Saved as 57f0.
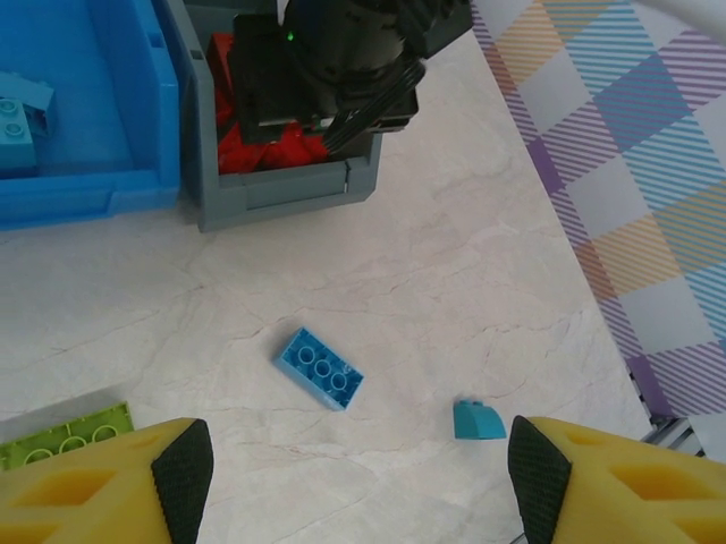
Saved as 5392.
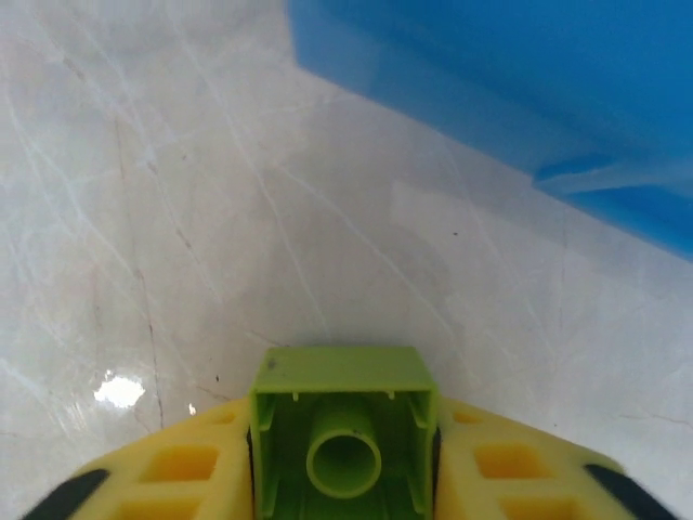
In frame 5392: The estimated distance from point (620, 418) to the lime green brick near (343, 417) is 0.072 m.
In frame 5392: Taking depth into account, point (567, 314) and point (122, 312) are 0.098 m apart.
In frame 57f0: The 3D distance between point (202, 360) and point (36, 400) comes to 0.098 m.
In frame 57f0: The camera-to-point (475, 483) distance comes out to 0.391 m.
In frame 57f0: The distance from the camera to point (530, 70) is 0.670 m.
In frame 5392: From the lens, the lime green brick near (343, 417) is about 0.072 m away.
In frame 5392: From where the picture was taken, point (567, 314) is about 0.095 m away.
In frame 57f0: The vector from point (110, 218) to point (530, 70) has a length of 0.624 m.
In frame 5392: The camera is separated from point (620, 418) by 0.099 m.
